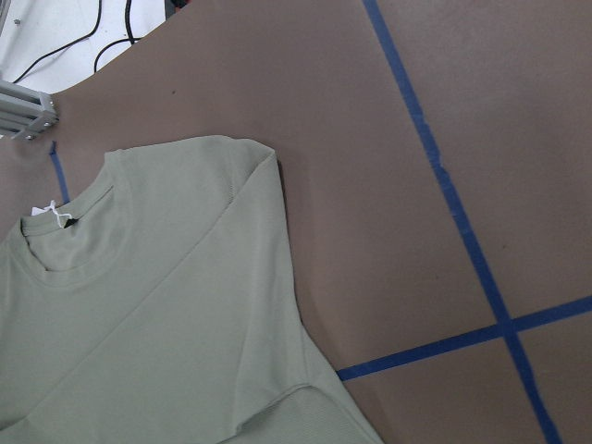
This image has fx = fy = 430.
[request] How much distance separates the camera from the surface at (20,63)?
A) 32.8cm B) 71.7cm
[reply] B) 71.7cm
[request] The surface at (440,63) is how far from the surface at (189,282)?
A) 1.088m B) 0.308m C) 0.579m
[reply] B) 0.308m
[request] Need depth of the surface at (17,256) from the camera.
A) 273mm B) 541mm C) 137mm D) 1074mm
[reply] B) 541mm
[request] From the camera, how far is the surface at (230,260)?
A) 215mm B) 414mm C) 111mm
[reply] B) 414mm
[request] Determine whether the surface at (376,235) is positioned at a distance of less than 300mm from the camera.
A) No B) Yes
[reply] A) No
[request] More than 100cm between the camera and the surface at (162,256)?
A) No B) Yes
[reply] A) No
